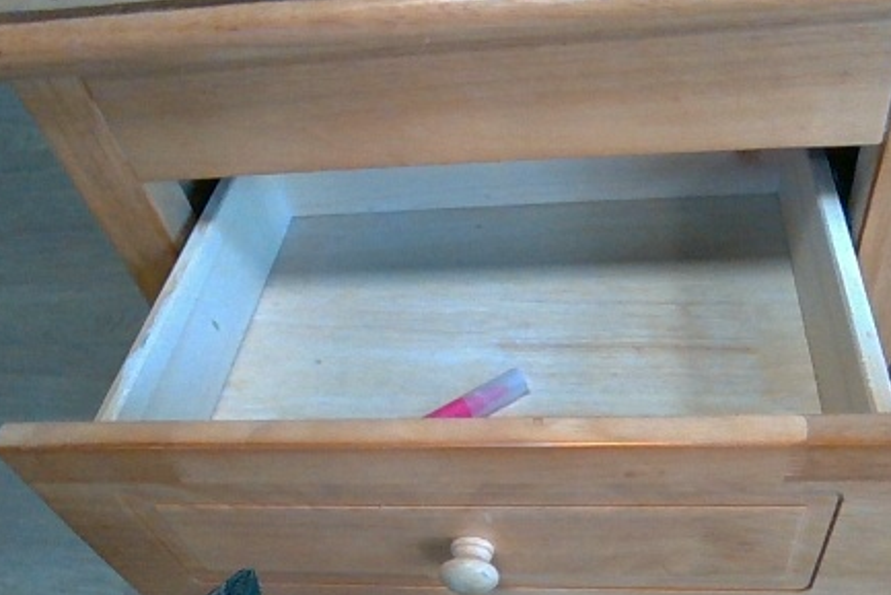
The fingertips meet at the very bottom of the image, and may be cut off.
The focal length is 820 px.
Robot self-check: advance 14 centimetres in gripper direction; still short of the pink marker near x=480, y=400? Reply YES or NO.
YES
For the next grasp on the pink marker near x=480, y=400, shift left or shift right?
left
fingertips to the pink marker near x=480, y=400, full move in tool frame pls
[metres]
left 0.030, down 0.154 and forward 0.319
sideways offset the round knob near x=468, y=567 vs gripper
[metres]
left 0.029
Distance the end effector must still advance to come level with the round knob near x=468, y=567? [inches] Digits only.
7.2
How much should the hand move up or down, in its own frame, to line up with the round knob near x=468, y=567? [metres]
down 0.155
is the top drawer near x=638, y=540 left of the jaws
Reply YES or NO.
NO
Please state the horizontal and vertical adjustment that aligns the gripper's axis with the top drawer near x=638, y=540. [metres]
right 0.041 and down 0.147
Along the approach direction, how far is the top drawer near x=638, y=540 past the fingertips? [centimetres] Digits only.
19.0
